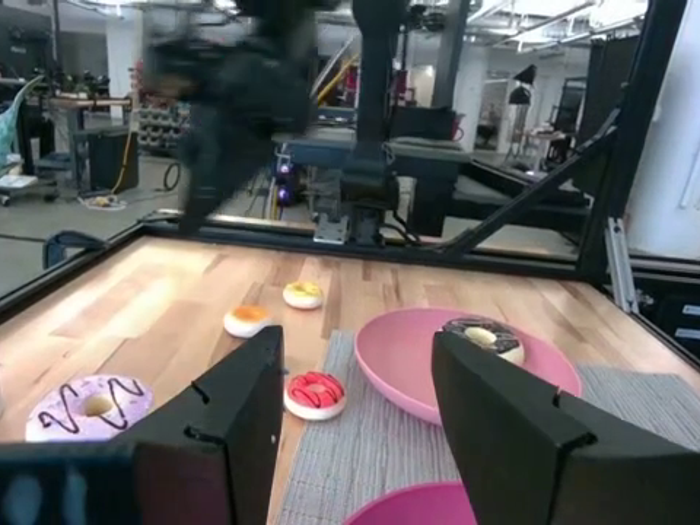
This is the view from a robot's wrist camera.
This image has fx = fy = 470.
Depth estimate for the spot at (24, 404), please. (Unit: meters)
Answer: 0.34 m
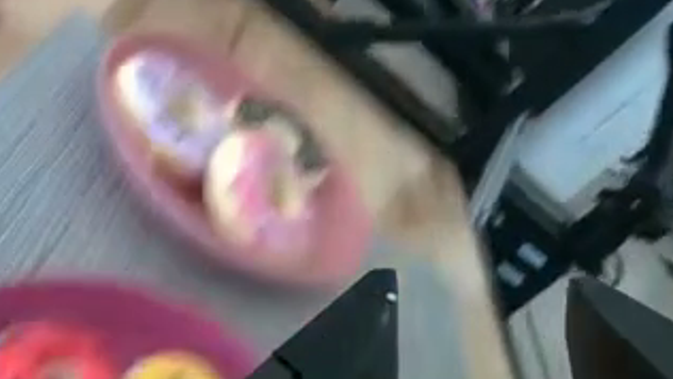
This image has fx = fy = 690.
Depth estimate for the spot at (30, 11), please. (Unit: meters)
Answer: 0.43 m
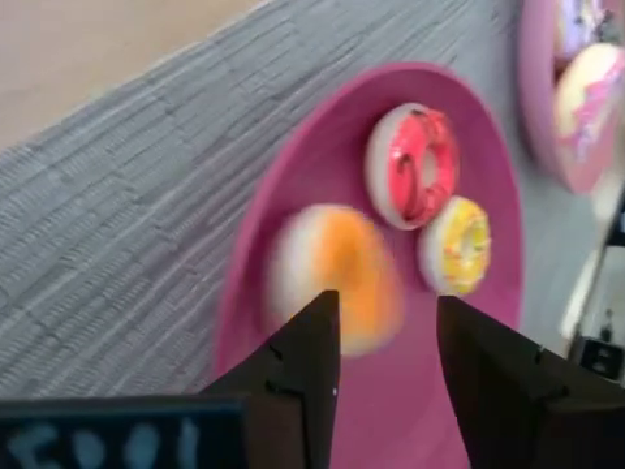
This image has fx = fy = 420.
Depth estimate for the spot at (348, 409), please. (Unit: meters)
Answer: 0.19 m
